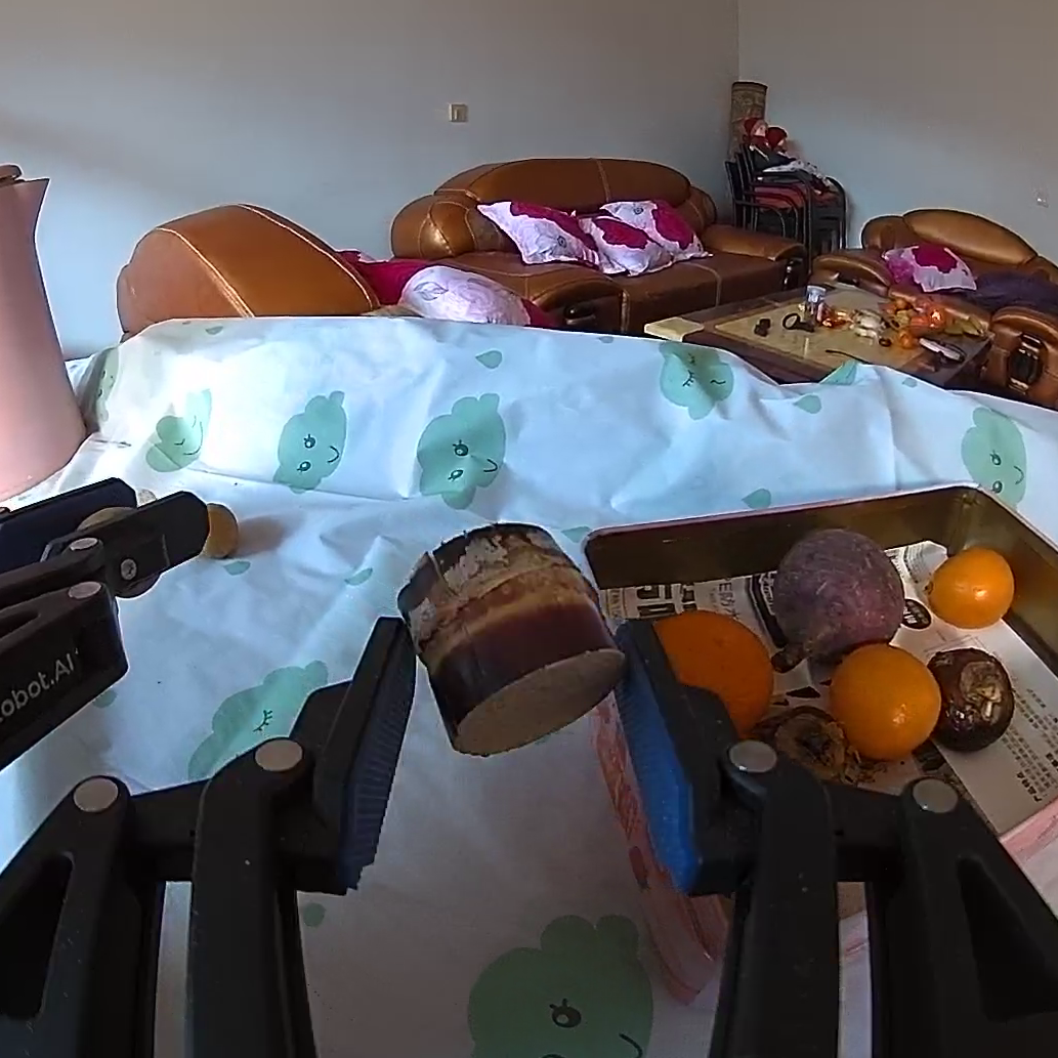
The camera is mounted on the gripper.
**Could you tell me the width of the brown layered cake cylinder?
(A) 1.2 inches
(B) 2.0 inches**
(A)

**From where the camera stands, is the purple passion fruit or the brown layered cake cylinder closer?
(A) the purple passion fruit
(B) the brown layered cake cylinder**
(B)

